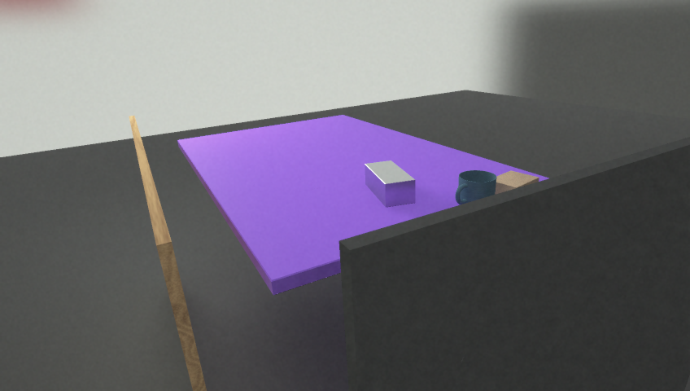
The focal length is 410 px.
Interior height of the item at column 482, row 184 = 2.2 in
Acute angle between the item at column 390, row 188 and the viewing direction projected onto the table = 13 degrees
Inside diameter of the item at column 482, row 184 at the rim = 3.1 in
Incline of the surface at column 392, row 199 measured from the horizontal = 90 degrees
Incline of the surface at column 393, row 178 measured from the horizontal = 1 degree
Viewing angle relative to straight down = 68 degrees
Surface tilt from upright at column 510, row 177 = 90 degrees
